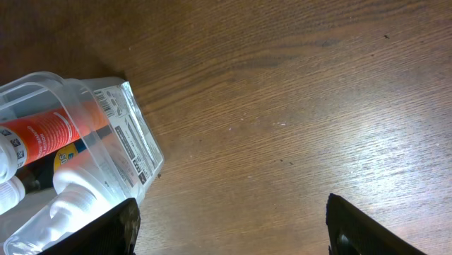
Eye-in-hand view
For the container at (109, 174), what's the left/right correction for the gripper (inches)? Round it. left by 3
Distance from the jaw tips to the container at (109, 174) along the approach axis (inches)? Round it. 3
